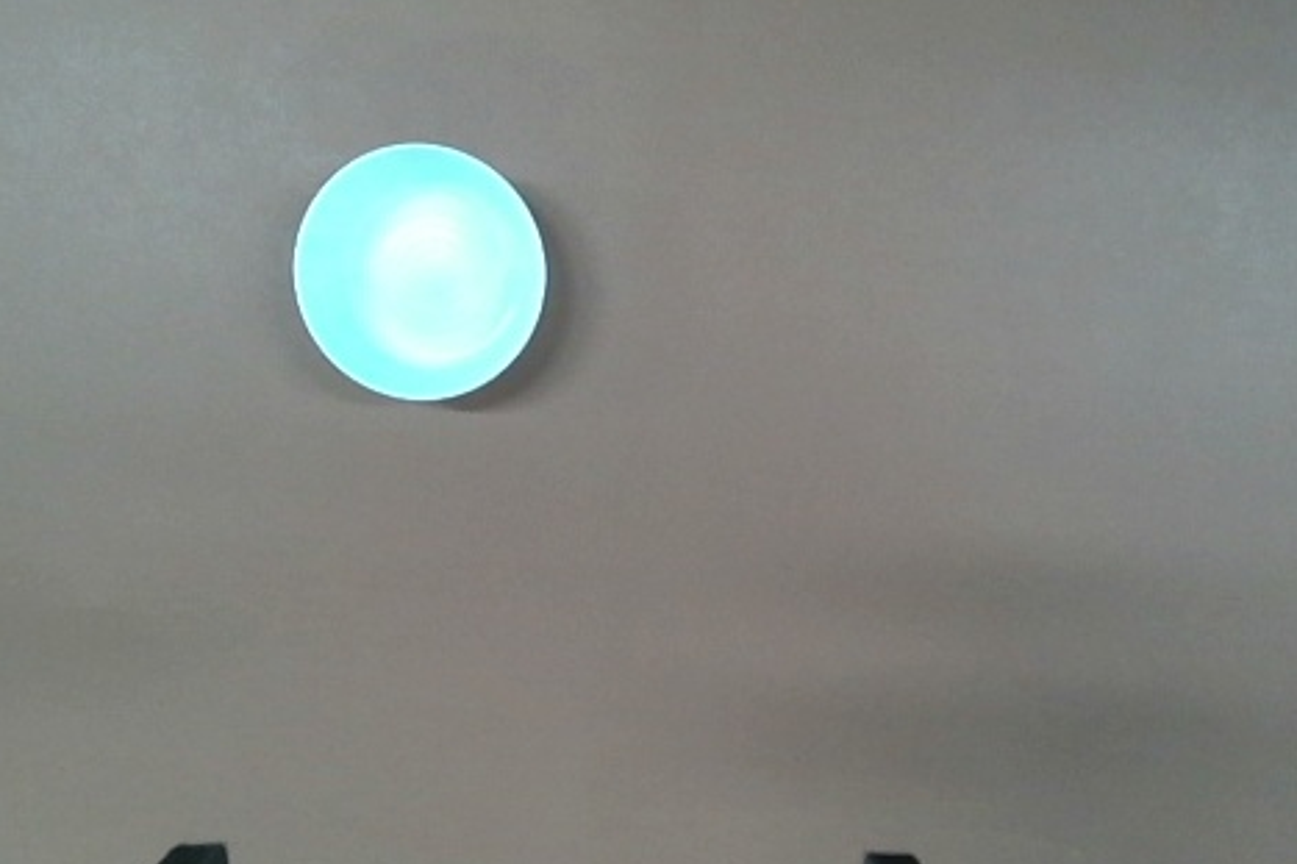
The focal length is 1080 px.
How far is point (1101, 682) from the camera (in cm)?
58.0
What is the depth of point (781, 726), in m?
0.584
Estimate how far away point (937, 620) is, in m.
0.575
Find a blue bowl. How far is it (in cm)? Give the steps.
Location: (420, 273)
Edges: (420, 143), (420, 401)
Span in the image = 401 − 143 = 258 px
Physical span ≈ 12.4 cm
Depth = focal length × physical span ÷ span in the image = 1080 × 12.4 ÷ 258 = 51.9 cm
